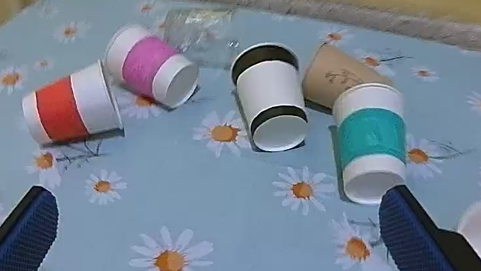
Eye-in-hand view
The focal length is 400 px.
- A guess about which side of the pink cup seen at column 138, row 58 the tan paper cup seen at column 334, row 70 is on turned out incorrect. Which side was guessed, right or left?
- Left.
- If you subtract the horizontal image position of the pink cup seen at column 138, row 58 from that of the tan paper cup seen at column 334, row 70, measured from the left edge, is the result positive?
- Yes.
